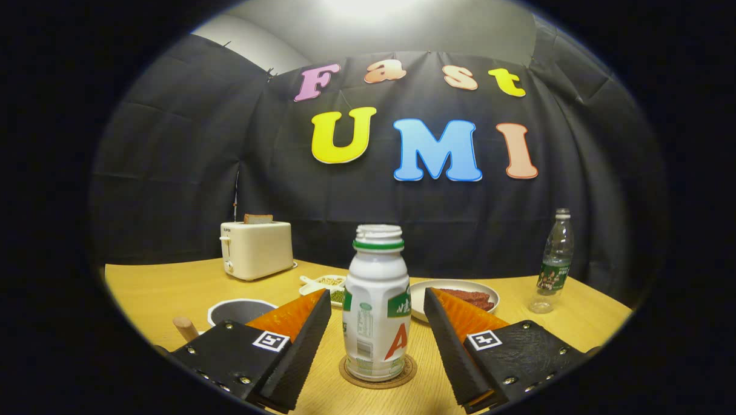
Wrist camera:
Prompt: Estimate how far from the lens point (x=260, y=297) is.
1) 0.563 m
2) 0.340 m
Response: 2

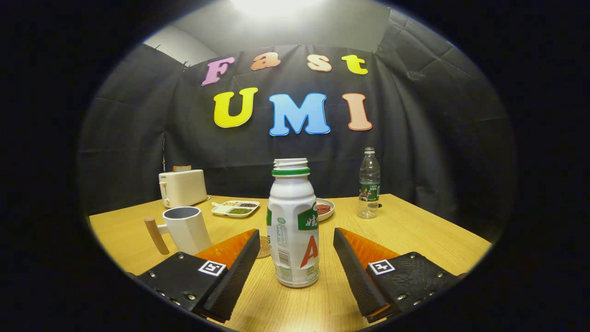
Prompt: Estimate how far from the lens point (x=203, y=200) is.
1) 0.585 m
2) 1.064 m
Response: 1

